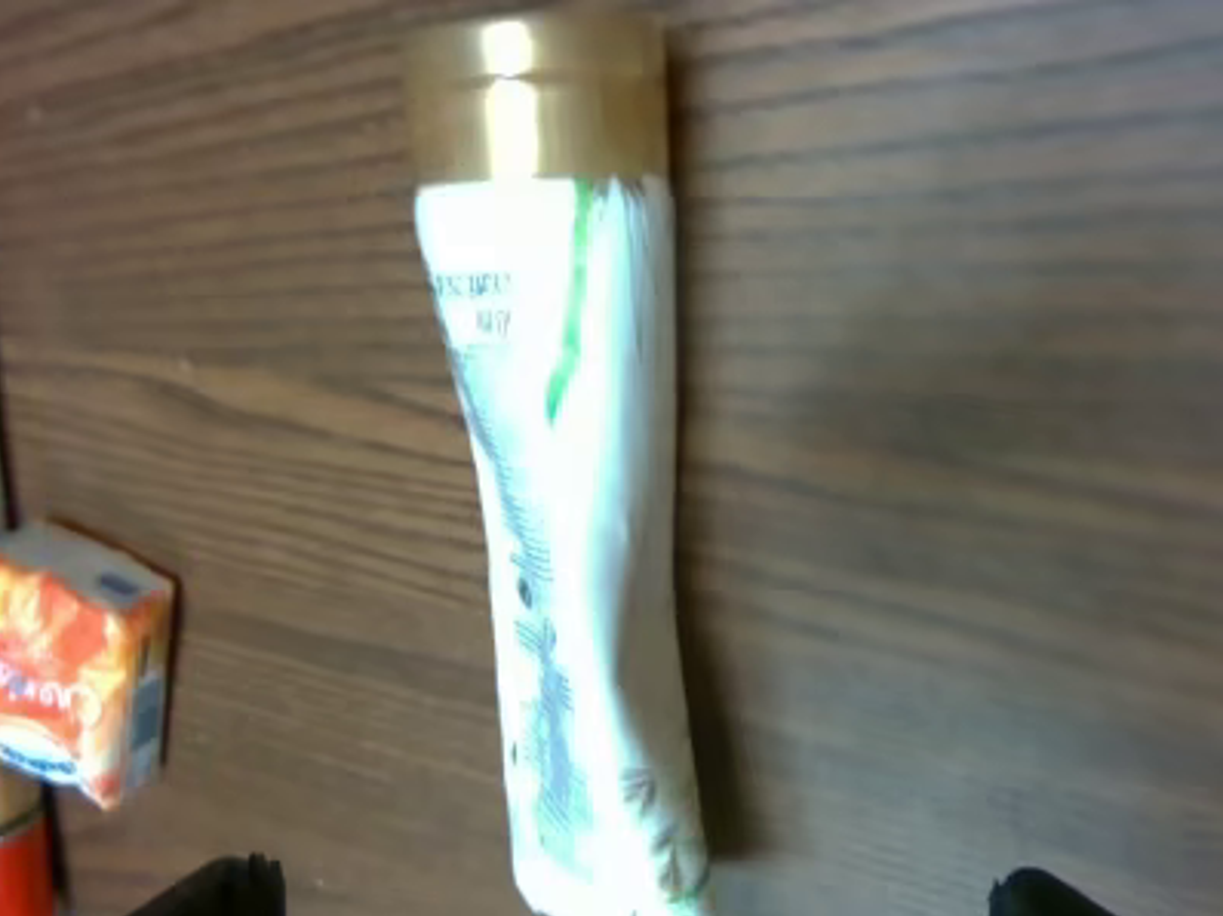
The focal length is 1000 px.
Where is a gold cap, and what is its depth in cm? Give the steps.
Pixel: (536, 87)
Endpoints: (410, 99), (662, 91)
Apparent size = √((662 - 410)² + (99 - 91)²) = 252 px
Actual size ≈ 4.5 cm
Depth = focal length · actual size / apparent size = 1000 · 4.5 / 252 = 17.9 cm
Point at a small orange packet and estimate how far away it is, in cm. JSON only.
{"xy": [72, 597], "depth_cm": 27.2}
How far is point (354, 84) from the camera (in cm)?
22.2
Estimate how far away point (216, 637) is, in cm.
29.3
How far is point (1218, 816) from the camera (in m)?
0.206
